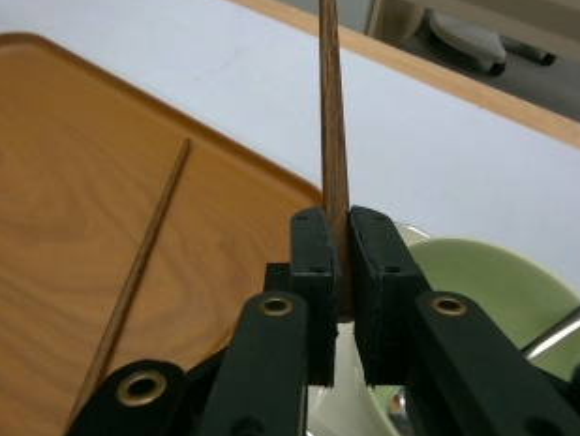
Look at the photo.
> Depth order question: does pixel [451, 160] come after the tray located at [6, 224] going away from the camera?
yes
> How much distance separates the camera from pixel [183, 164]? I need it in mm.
~315 mm
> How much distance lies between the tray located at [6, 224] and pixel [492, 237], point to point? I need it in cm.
~33.4 cm
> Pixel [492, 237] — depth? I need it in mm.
~299 mm
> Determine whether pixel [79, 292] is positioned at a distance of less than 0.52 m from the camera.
yes
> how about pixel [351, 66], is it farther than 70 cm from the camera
no
